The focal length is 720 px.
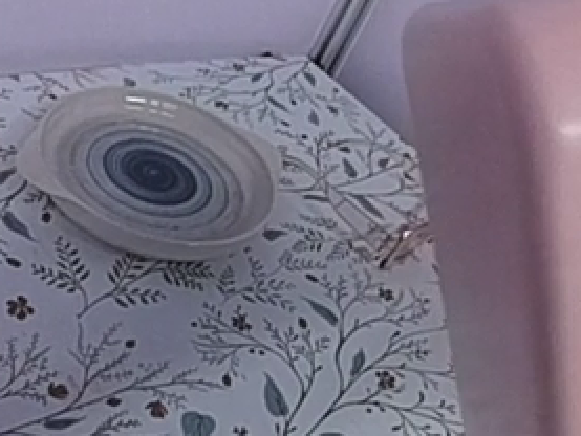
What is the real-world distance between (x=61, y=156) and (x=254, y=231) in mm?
150

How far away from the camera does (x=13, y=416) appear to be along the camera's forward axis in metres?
0.34

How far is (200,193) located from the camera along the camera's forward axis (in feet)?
1.74

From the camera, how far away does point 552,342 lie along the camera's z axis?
0.235 ft

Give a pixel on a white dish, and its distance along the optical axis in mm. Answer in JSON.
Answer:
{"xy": [152, 168], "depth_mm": 531}

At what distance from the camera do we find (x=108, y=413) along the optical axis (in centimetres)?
36.5

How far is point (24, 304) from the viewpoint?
397 millimetres

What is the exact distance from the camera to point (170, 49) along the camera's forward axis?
707 mm

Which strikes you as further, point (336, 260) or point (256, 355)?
point (336, 260)

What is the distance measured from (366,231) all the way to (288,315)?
0.488 feet

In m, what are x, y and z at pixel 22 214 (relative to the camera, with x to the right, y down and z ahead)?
(-0.177, -0.004, 0.452)

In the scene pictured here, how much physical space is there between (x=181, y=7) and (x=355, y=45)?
274mm

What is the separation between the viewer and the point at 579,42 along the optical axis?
0.226ft

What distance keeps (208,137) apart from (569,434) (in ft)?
1.75

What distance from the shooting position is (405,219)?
25.53 inches

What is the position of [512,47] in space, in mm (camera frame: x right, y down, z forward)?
(23, -18, 70)

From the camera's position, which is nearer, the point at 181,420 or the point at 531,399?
the point at 531,399

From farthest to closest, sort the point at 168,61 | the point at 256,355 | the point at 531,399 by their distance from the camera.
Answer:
the point at 168,61 > the point at 256,355 > the point at 531,399
